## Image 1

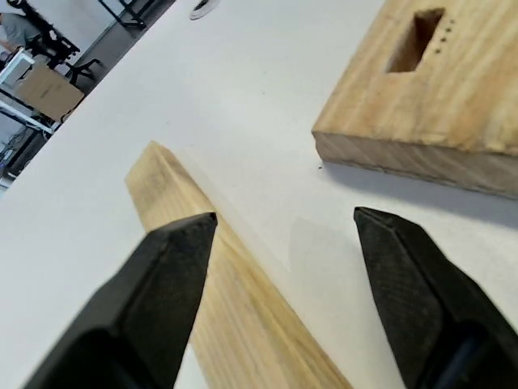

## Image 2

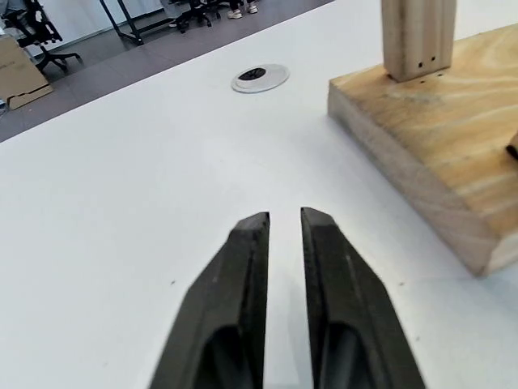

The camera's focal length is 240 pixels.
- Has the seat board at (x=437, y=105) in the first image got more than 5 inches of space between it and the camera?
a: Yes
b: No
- b
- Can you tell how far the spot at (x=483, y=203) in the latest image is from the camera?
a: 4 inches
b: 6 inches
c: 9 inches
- a
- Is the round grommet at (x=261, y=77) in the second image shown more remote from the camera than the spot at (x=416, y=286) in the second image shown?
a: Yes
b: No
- a
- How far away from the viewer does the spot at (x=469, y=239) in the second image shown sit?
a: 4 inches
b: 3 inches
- a
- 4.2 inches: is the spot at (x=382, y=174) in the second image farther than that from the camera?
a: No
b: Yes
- b
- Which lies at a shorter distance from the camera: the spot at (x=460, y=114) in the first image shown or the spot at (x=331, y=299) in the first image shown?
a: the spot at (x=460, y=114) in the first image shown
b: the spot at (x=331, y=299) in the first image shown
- a
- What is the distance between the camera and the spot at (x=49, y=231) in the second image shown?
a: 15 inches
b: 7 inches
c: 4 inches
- b
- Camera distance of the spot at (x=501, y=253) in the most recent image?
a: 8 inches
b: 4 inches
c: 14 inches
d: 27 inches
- b
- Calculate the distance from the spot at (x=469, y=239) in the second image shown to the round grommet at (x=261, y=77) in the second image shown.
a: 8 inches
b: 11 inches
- b
